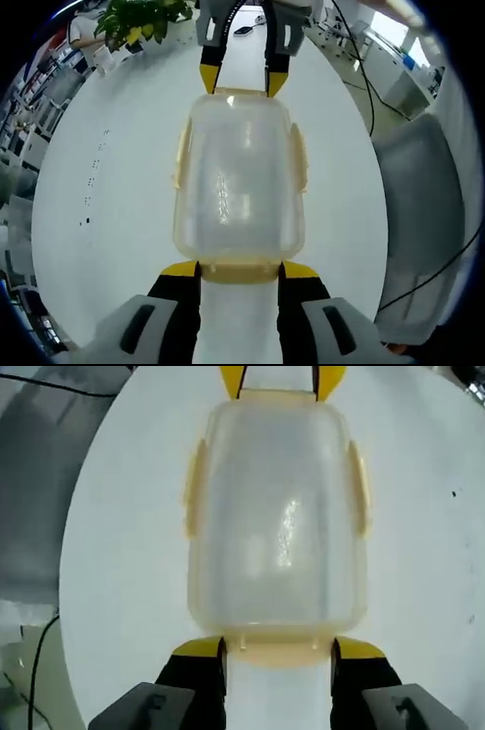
Euclidean point x=150, y=673–point x=110, y=641 (inches): 2.4
measured distance point x=391, y=676 to point x=446, y=516 (inches): 12.2
point x=110, y=641 camera distance (inches): 8.2
farther one between point x=145, y=602 and point x=190, y=426: point x=190, y=426
sensor-to-point x=391, y=676 distance (inches): 2.3
viewer distance to point x=446, y=516 (inches): 8.4
point x=406, y=478 distance from lens (inches): 8.9
